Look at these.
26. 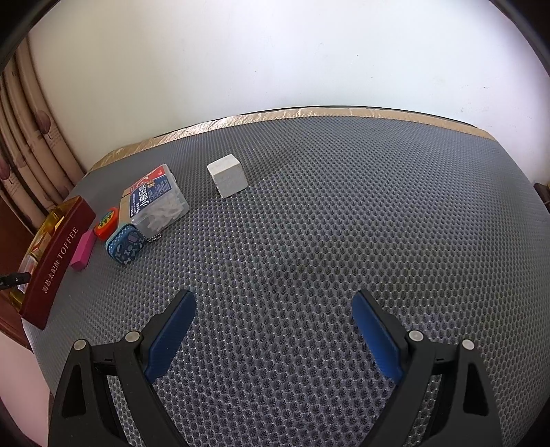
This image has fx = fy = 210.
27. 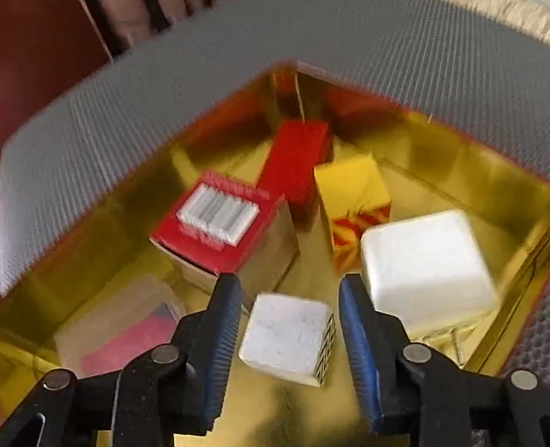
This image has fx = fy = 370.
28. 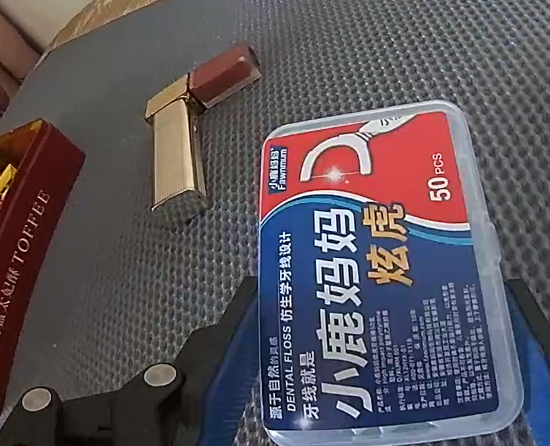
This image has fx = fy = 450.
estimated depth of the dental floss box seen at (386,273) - 9.5 cm.
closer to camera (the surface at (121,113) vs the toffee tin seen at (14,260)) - The toffee tin seen at (14,260).
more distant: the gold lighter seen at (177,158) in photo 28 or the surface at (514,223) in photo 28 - The gold lighter seen at (177,158) in photo 28.
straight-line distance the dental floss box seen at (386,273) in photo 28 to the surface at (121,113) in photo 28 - 35.0 cm.
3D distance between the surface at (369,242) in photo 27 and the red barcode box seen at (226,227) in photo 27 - 6.2 cm.
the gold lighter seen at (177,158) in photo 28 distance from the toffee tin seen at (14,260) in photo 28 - 16.9 cm.
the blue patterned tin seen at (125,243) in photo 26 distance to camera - 18.4 cm.
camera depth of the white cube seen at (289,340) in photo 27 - 13.0 cm.
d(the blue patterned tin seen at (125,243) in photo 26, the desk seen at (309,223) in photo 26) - 19.0 cm.
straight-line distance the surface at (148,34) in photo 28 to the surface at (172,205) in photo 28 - 28.9 cm.
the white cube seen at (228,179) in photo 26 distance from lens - 21.8 cm.
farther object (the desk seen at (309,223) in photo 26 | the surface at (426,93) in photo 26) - The surface at (426,93) in photo 26.
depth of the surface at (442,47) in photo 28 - 22.2 cm.
